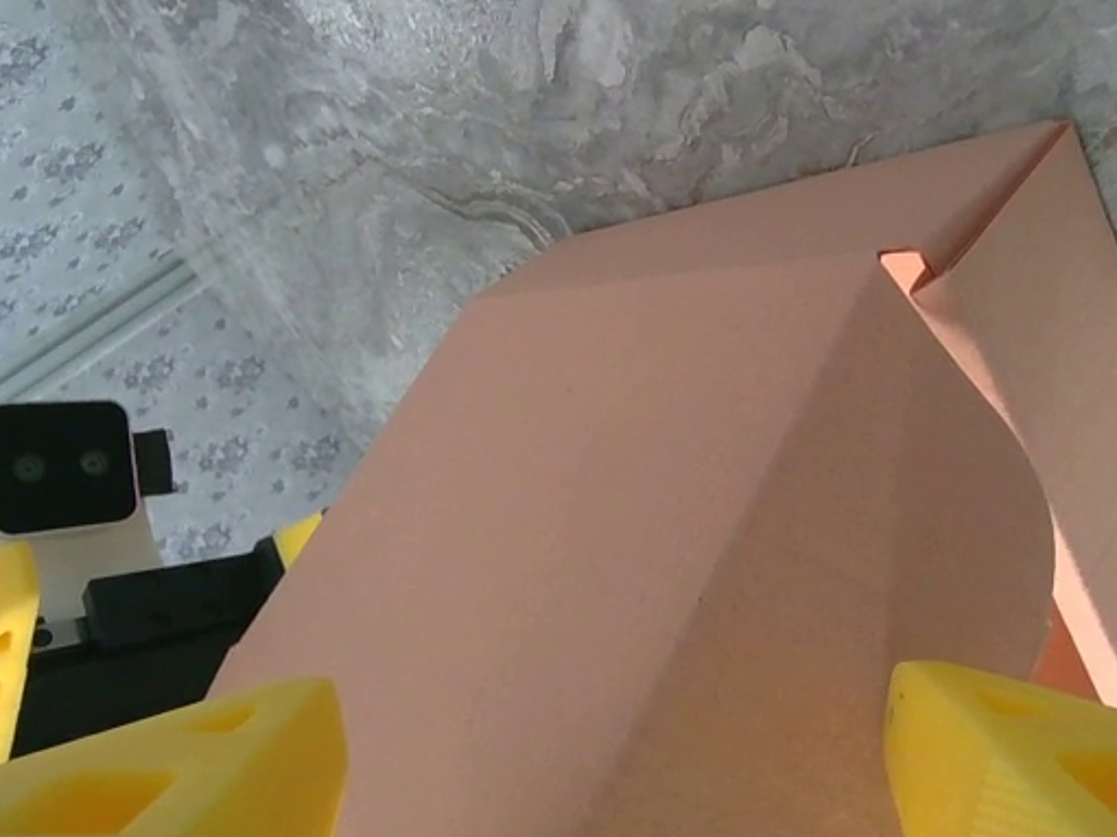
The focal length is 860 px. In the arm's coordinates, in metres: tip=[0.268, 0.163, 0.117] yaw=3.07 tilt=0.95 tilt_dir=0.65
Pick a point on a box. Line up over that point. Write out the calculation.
Box: at (733, 516)
Spot straight below the gripper: (613, 708)
Offset right in the picture ≈ -0.004 m
Offset up in the picture ≈ 0.006 m
Picture right, in the arm's axes = (cos(yaw), sin(yaw)) = (cos(3.07), sin(3.07)) = (-0.997, 0.072)
Picture up, in the arm's axes = (-sin(yaw), cos(yaw)) = (-0.072, -0.997)
Move = offset right × picture right + offset up × picture up = -0.004 × (-0.997, 0.072) + 0.006 × (-0.072, -0.997) = (0.004, -0.006) m
Goal = tip + move = (0.268, 0.163) + (0.004, -0.006) = (0.272, 0.157) m
Length of the move = √(0.004² + (-0.006)²) = 0.007 m
Lined up already (within 0.02 m)? 0.007 < 0.02, so yes
